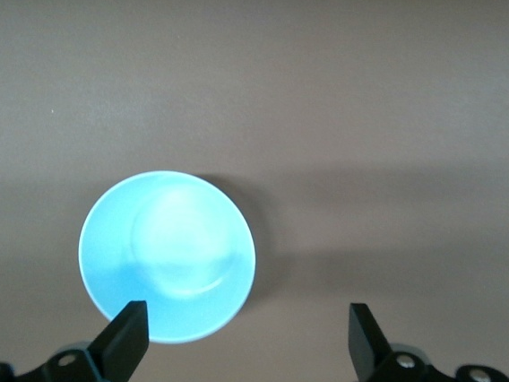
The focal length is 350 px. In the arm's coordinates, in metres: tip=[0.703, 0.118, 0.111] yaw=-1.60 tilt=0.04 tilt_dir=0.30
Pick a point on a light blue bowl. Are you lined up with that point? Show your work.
Light blue bowl: at (166, 241)
Where the gripper would land: (261, 248)
Error right in the image ≈ -0.074 m
Error up in the image ≈ 0.009 m
Image right, in the arm's axes = (cos(yaw), sin(yaw)) = (cos(-1.60), sin(-1.60)) = (-0.029, -1.000)
Image up, in the arm's axes = (-sin(yaw), cos(yaw)) = (1.000, -0.029)
Move = error right * image right + error up * image up = -0.074 * (-0.029, -1.000) + 0.009 * (1.000, -0.029) = (0.011, 0.074) m
New position = tip + move = (0.703, 0.118) + (0.011, 0.074) = (0.714, 0.192) m
Distance to move = sqrt(0.011^2 + 0.074^2) = 0.075 m
Lined up (within 0.02 m)? 0.075 >= 0.02, so no
